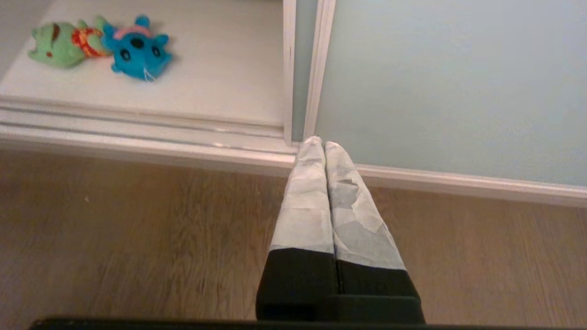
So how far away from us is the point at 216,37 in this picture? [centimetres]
84.6 cm, roughly.
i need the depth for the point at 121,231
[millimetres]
About 703 mm.
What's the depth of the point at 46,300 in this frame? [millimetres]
Approximately 637 mm.
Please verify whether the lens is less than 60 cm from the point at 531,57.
Yes
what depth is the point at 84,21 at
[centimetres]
Depth: 80.3 cm.
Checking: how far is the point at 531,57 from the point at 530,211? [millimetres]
The distance is about 583 mm.
